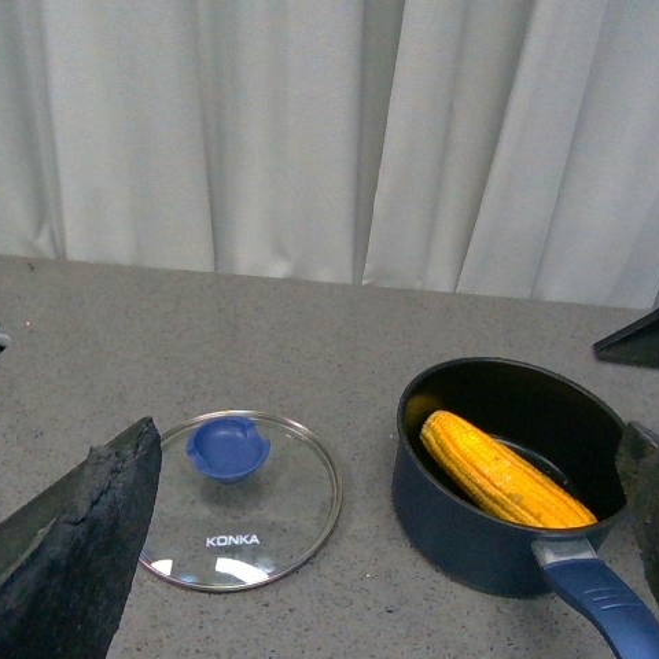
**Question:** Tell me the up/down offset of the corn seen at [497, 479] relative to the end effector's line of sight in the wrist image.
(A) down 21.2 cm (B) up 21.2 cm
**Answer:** (A) down 21.2 cm

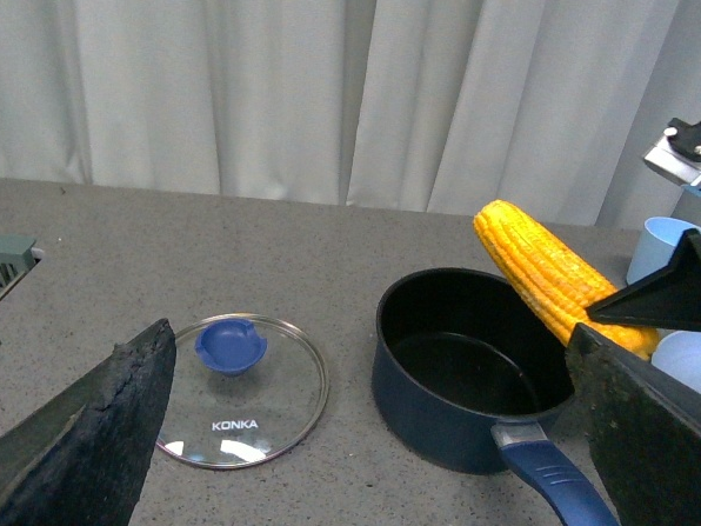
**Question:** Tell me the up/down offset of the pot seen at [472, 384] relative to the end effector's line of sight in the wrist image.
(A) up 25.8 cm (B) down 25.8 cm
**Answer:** (B) down 25.8 cm

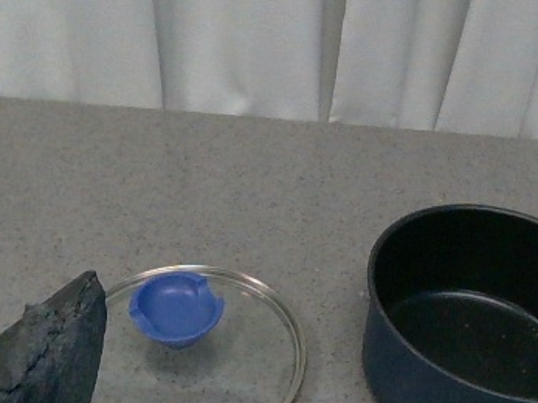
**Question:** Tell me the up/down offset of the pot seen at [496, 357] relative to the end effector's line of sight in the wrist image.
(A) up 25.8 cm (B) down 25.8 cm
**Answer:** (B) down 25.8 cm

